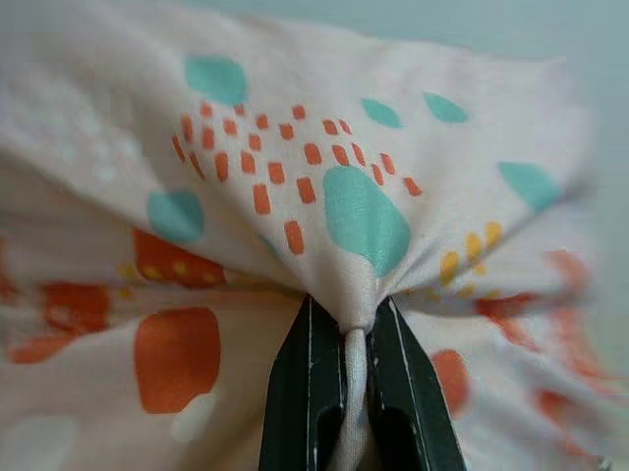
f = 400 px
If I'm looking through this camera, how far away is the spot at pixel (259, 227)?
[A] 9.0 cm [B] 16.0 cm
[A]
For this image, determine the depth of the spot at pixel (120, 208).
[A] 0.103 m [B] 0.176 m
[A]
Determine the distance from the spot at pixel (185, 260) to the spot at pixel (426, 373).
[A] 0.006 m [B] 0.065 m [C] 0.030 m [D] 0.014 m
[B]
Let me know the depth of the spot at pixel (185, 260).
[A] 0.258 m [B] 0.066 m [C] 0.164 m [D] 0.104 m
[D]
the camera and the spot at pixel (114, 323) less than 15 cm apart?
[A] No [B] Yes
[B]
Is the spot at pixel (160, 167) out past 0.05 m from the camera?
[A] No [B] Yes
[B]
